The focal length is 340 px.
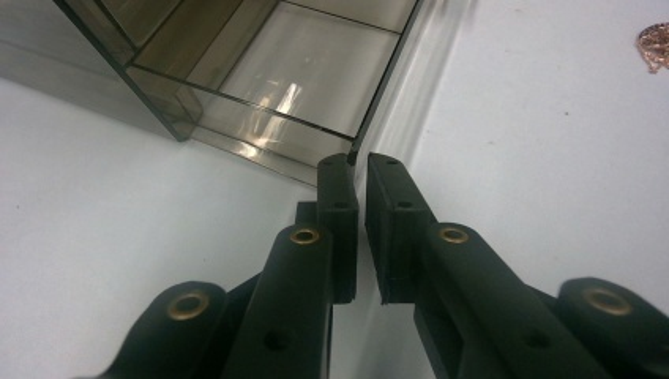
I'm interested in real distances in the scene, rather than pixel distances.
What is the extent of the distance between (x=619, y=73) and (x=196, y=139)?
6.62 inches

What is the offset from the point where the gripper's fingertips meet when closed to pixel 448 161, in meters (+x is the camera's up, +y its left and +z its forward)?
(0.012, -0.031, 0.011)

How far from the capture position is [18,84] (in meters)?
0.151

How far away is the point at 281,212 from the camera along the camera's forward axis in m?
0.119

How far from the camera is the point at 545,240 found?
10.9 cm

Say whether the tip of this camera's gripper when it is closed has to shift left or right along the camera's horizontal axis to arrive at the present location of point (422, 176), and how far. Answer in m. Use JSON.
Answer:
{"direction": "right", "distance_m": 0.021}

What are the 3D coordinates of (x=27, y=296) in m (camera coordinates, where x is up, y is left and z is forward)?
(-0.035, 0.101, 0.112)

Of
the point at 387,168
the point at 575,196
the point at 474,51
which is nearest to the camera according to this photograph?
the point at 387,168

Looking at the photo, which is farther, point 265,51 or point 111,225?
point 265,51

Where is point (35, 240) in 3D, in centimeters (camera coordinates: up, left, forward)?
(-1.8, 10.6, 12.0)

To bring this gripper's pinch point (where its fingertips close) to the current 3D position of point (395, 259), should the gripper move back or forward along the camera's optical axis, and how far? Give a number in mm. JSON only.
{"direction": "back", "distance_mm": 31}

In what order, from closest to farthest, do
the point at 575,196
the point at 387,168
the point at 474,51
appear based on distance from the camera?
the point at 387,168, the point at 575,196, the point at 474,51

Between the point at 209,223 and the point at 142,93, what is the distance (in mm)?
46

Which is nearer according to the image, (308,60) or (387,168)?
(387,168)

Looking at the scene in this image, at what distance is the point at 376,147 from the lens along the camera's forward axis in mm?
127

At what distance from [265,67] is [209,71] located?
0.024m

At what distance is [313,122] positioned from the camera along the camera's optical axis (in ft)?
0.438

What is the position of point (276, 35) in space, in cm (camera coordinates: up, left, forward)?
(6.9, 2.6, 15.3)

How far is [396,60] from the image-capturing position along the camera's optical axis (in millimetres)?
140

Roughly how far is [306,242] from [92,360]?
0.085 metres

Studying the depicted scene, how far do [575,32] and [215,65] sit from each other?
151mm

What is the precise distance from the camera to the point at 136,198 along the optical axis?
0.408ft

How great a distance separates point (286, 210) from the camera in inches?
4.67

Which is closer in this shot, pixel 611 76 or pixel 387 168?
pixel 387 168

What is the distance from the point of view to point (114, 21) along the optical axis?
90 millimetres

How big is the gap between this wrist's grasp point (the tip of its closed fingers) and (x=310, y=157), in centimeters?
2.8

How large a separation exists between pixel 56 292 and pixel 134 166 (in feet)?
0.161
